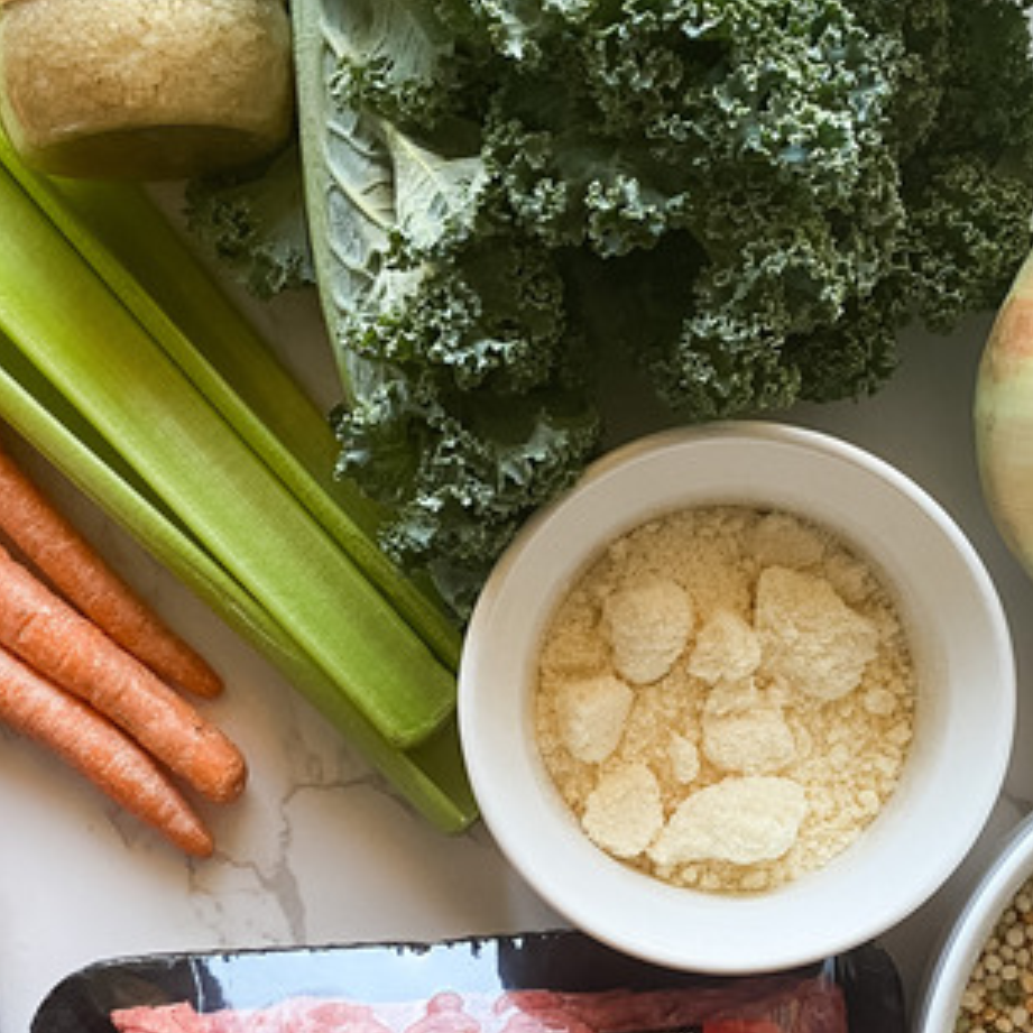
77 mm of clearance, enough for the white ceramic bowl at column 933, row 651? -> No
Compute the depth of the bowl of grated cheese at column 735, row 698 in camera coordinates. Measure in mm. -> 432 mm from the camera.
Not the length, the width: how wide is the bowl of grated cheese at column 735, row 698 (mm)? -> 104 mm
I need the width of the grated parmesan cheese at column 725, row 698. Measure in mm. -> About 73 mm.
How much distance separates the camera from the white ceramic bowl at column 933, row 651 (mm)? -> 433 mm.
